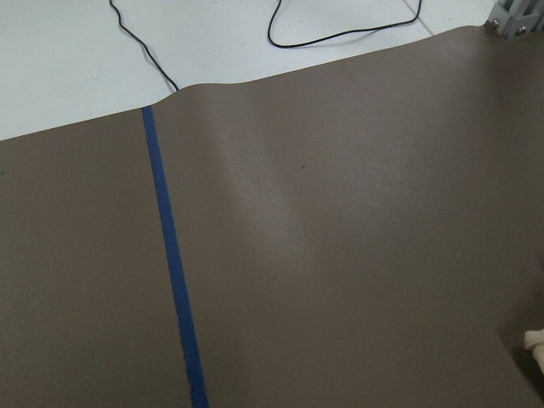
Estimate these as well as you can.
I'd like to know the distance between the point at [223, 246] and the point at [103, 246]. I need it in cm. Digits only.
9.4

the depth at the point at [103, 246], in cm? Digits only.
30.5

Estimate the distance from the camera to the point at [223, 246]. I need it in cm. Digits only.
30.0

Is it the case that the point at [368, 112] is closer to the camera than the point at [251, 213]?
no

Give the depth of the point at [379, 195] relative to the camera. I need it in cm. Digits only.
31.8

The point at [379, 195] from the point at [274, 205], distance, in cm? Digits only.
8.5

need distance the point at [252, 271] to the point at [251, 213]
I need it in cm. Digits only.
4.9

